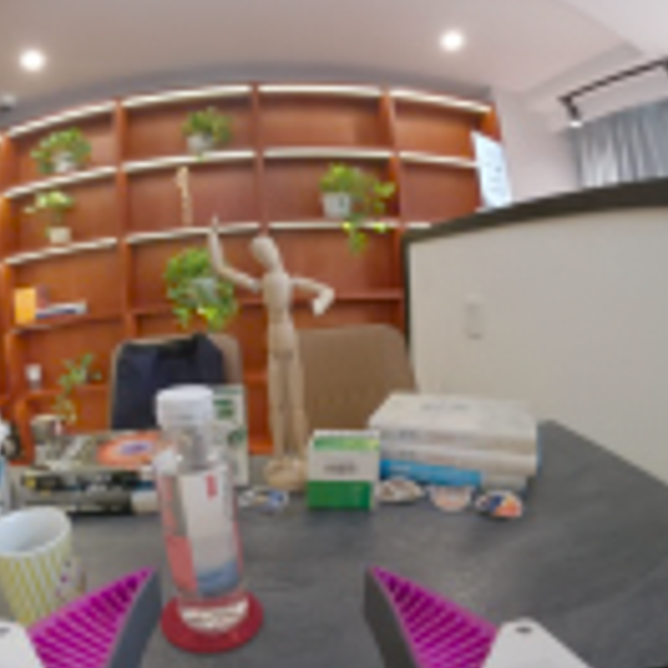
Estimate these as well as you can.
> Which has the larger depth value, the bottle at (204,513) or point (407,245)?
Point (407,245).
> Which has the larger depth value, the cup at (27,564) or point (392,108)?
Point (392,108).
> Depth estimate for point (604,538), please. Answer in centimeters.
About 38.9 cm.
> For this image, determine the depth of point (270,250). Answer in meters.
About 0.535 m.
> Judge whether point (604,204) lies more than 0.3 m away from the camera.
Yes.
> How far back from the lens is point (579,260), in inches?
About 27.2 in.
